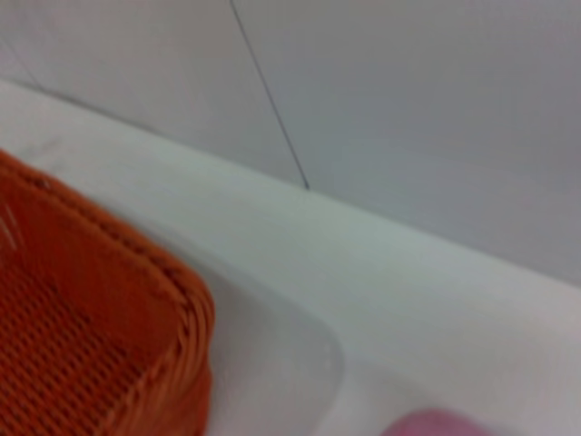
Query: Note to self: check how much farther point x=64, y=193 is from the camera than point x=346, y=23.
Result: Around 2.7 inches
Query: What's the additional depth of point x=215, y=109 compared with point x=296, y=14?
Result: Around 4.9 inches
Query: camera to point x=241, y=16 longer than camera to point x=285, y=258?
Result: Nope
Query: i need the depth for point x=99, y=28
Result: Around 16.6 inches
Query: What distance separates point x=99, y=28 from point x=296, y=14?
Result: Around 8.7 inches
